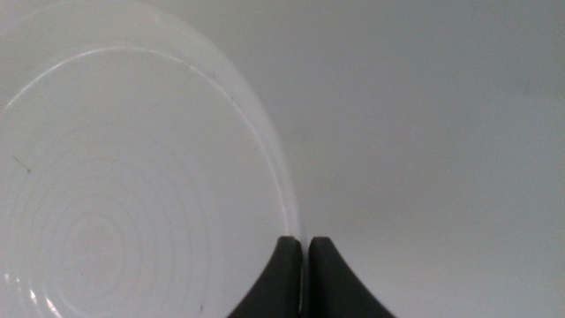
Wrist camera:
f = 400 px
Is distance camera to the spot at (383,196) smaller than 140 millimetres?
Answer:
No
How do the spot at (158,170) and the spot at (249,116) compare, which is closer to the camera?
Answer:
The spot at (158,170)
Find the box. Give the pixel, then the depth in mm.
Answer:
Box not found
